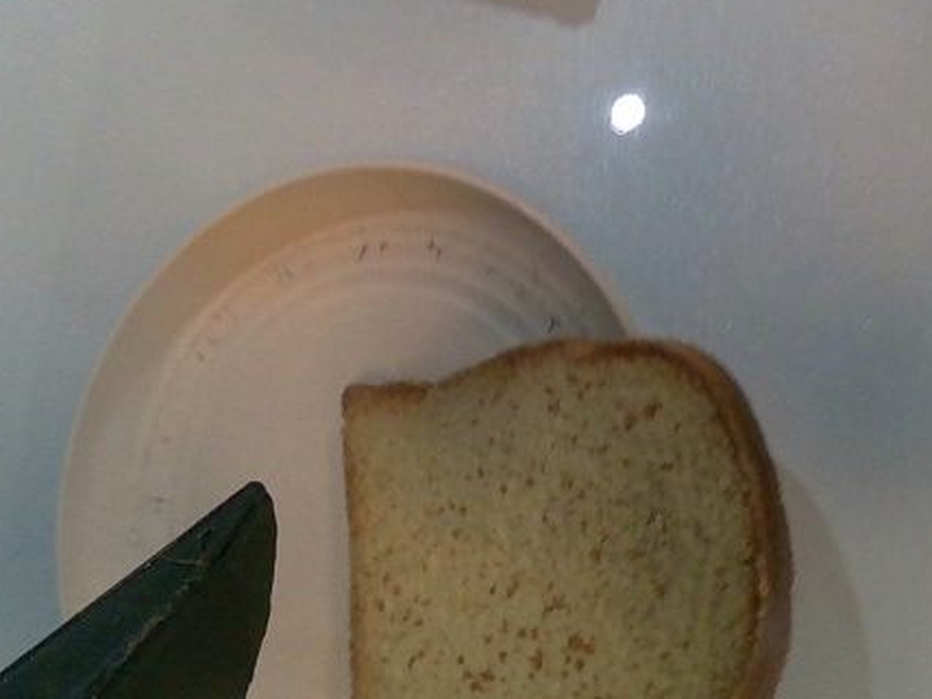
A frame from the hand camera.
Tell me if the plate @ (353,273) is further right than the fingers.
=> no
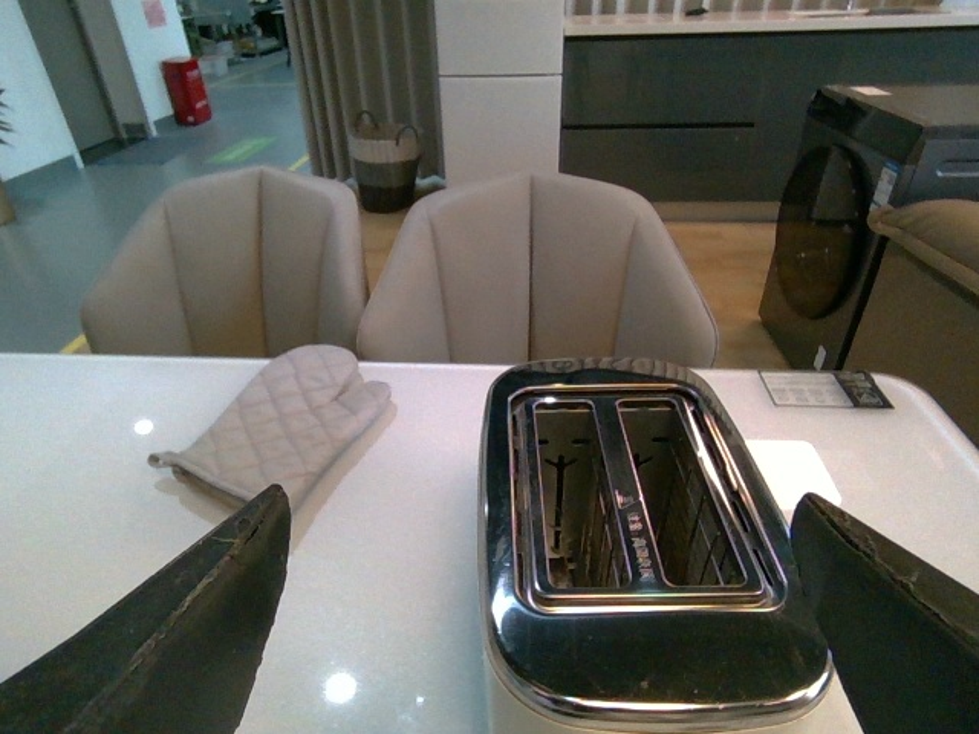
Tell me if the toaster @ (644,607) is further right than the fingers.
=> yes
